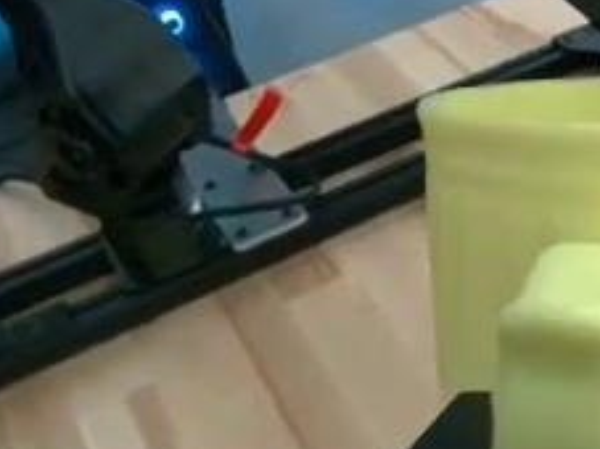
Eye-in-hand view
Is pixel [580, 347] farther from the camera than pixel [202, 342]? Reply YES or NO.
NO.
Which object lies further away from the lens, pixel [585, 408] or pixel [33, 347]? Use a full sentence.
Out of pixel [585, 408] and pixel [33, 347], the one further from the camera is pixel [33, 347].
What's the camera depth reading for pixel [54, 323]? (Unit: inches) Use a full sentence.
Relative to the camera, pixel [54, 323] sits at a depth of 20.8 inches.
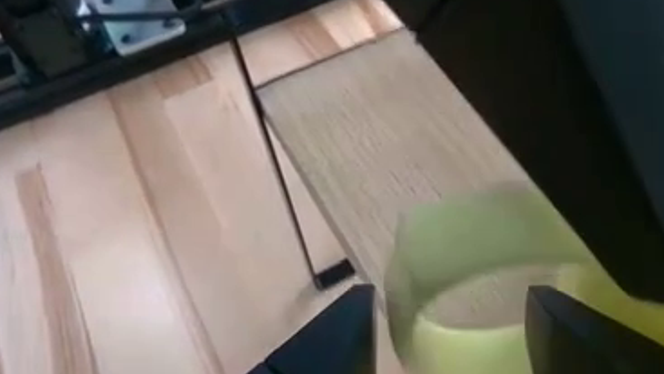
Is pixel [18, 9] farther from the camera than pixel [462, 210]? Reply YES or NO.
YES.
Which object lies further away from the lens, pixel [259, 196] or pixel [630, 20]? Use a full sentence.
Out of pixel [259, 196] and pixel [630, 20], the one further from the camera is pixel [259, 196].
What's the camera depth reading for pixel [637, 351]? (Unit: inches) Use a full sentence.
Relative to the camera, pixel [637, 351] sits at a depth of 2.9 inches.
